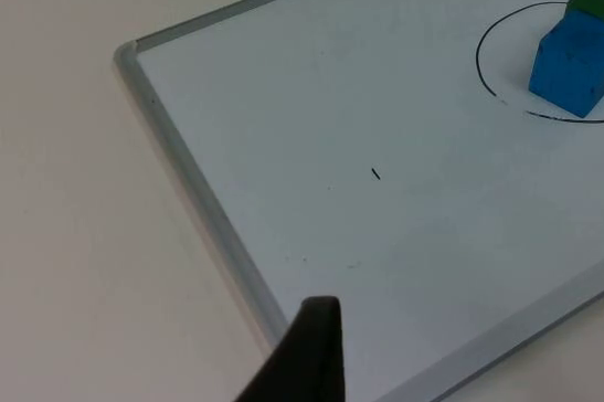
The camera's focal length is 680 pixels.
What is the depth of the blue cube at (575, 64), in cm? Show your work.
True size ≈ 6.8 cm
Endpoints: (555, 104), (599, 19)
Size in pixels = √((599 - 555)² + (104 - 19)²) = 96 px
Depth = focal length · true size / size in pixels = 680 · 6.8 / 96 = 48.2 cm
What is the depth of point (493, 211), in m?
0.457
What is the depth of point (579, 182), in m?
0.470
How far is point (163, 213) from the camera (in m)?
0.468
